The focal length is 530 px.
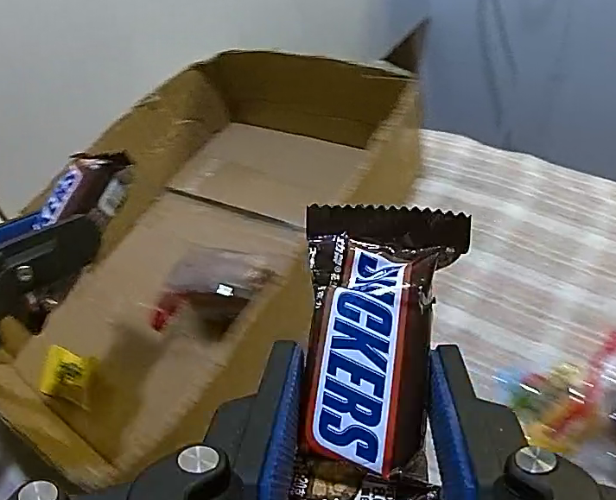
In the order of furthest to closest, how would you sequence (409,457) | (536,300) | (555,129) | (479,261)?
(555,129) → (479,261) → (536,300) → (409,457)

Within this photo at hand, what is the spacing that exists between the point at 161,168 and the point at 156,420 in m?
0.177

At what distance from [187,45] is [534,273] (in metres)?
0.328

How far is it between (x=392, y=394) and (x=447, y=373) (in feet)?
0.039

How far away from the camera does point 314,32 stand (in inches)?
21.31

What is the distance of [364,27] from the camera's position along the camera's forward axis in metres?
0.609

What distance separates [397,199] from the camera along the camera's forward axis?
0.292 metres

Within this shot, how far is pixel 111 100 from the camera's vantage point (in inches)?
14.84

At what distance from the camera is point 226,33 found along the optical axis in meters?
0.445

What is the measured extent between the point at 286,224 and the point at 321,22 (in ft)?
1.087

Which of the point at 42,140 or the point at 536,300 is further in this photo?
the point at 42,140

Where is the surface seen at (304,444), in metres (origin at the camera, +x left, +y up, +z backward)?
(0.001, -0.039, -0.101)

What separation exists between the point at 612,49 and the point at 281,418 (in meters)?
0.691

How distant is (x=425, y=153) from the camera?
0.327 meters

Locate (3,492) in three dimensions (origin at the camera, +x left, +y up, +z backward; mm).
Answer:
(166, -130, -230)

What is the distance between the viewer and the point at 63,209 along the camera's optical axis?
190mm

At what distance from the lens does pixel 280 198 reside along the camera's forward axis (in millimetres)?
323

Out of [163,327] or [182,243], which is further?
[182,243]

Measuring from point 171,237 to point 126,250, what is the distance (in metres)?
0.032

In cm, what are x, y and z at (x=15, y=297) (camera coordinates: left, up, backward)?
(9.5, -1.6, -15.4)

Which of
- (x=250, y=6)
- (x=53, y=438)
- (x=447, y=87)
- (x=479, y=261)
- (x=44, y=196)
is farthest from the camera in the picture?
(x=447, y=87)

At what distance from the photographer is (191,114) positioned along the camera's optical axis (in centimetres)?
36.3

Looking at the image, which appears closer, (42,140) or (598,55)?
(42,140)
